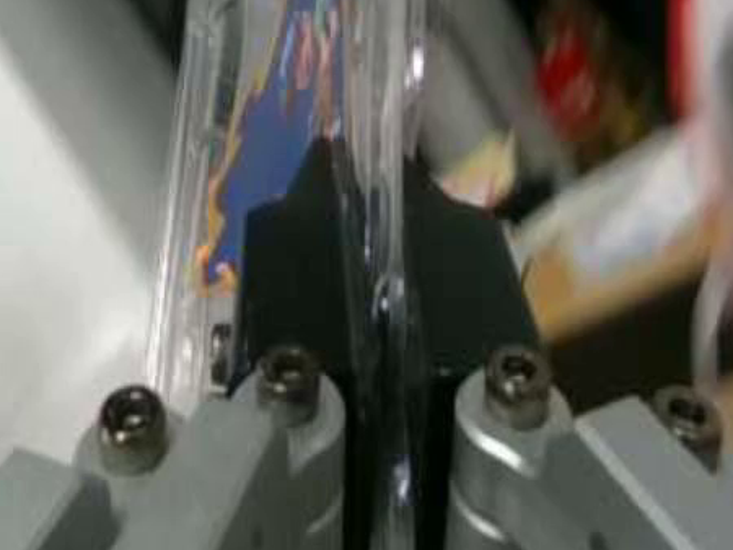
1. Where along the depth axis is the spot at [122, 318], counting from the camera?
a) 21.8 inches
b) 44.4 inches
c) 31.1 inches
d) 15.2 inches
c
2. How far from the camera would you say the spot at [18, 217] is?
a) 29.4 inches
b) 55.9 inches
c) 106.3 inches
a
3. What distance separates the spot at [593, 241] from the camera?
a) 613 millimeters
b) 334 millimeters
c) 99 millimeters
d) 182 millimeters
a
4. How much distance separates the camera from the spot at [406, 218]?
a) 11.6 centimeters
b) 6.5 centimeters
a
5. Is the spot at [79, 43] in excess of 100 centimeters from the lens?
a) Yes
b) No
b
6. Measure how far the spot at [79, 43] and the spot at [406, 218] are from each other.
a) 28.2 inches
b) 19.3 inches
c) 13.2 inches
a
